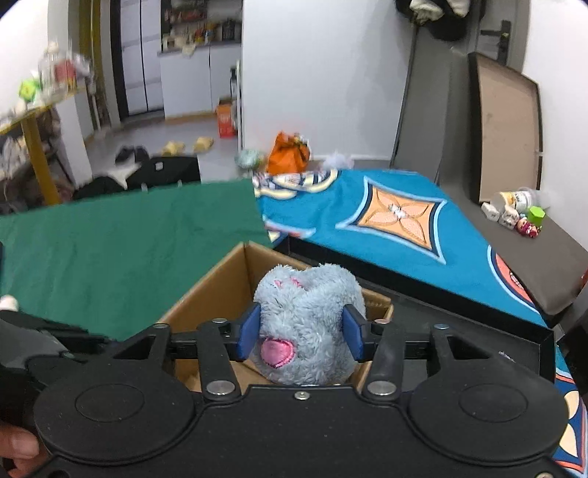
Is pixel (418, 56) at a shallower depth than pixel (444, 198)? Reply YES or NO.
NO
Where along the depth axis is pixel (126, 121), counting from the camera?
About 2441 mm
I need the actual distance from pixel (418, 56) to pixel (126, 121), not the on-screen one.
About 2969 mm
Note to self: check how much farther pixel (261, 217) is from the camera than pixel (340, 262).
About 99 mm
checking depth order, pixel (277, 29) or pixel (169, 434) nearer the camera?
Pixel (169, 434)
I want to know how far pixel (169, 434) is from pixel (340, 262).
About 331 mm
How far does pixel (277, 29) sit from pixel (261, 217)?
About 1128 mm
